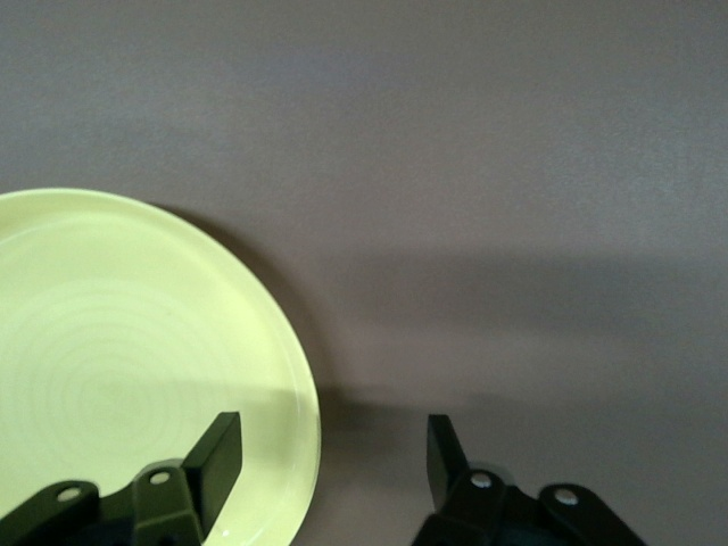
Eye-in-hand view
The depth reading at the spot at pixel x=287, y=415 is 0.180 m.
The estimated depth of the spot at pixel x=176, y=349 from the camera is 0.180 m.
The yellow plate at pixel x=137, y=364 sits 0.181 m from the camera.
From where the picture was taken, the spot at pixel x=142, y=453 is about 0.186 m away.
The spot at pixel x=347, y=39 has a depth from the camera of 0.167 m.
